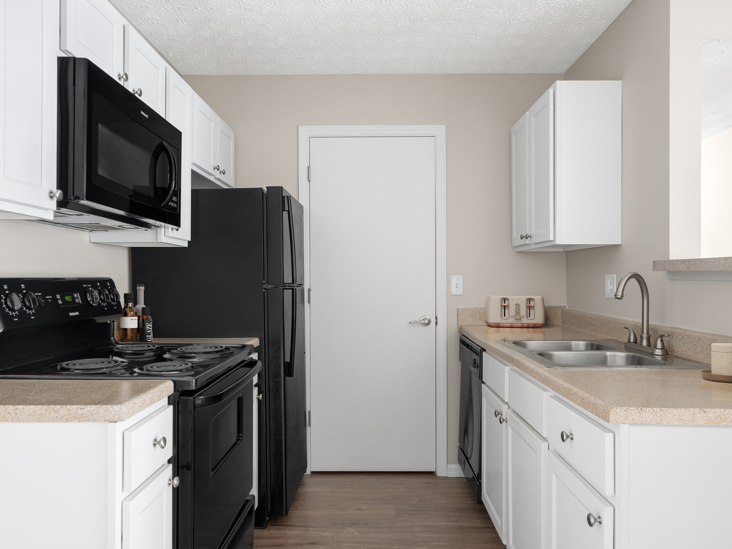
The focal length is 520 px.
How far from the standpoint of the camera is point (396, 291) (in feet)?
10.6

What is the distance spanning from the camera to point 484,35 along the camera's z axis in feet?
8.90

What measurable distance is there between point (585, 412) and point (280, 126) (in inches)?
99.3

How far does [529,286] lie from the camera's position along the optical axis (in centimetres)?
324

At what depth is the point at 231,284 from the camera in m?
2.45

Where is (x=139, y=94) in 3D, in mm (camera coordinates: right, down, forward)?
(-839, -668, 1937)

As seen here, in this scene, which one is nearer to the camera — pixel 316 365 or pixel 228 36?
pixel 228 36

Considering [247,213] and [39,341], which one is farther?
[247,213]

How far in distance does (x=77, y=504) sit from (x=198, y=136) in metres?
1.79

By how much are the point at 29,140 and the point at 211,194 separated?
1.15 metres

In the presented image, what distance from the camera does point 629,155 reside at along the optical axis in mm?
2416

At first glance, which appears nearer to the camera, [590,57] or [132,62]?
[132,62]

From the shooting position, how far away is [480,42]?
2.79 meters

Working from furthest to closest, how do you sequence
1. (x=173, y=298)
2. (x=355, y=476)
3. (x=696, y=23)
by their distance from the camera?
1. (x=355, y=476)
2. (x=173, y=298)
3. (x=696, y=23)

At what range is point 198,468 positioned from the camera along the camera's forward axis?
157 cm

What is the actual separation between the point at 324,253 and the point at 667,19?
2.04 m

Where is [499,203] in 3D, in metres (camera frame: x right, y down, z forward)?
(0.83, -0.44, 3.25)

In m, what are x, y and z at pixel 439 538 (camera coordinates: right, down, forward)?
(0.34, 1.22, 2.42)

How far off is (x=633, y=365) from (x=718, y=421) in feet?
2.98

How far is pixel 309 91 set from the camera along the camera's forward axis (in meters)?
3.25

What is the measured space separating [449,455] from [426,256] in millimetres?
1233

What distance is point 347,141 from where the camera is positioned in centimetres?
323

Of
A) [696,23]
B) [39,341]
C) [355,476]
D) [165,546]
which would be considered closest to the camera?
[165,546]
